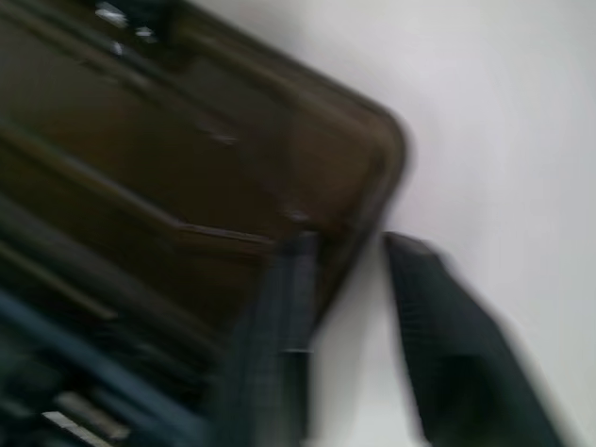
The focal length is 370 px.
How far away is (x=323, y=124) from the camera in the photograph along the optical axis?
0.098 meters

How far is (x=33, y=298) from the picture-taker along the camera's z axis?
0.290ft

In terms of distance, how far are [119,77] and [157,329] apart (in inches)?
2.65

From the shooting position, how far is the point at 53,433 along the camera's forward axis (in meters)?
0.084

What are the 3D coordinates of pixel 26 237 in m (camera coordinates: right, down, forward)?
(-0.070, 0.004, 0.094)

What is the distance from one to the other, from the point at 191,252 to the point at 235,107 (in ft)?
0.131

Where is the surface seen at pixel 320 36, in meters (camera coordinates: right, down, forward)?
(0.006, -0.055, 0.108)

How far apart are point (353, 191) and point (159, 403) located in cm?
6.8

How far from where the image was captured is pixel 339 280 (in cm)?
9.3

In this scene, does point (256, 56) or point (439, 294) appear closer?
point (439, 294)

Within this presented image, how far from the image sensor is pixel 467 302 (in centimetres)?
6.9

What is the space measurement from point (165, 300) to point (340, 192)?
51mm

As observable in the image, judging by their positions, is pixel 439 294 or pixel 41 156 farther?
pixel 41 156

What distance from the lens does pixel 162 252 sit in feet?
0.305

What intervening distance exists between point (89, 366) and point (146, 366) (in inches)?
0.50

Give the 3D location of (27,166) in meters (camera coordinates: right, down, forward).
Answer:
(-0.071, -0.015, 0.096)

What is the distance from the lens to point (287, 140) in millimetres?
98

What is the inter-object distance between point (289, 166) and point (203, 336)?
0.048 m

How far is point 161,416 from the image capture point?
83 millimetres

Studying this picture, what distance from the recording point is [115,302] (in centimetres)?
9.0
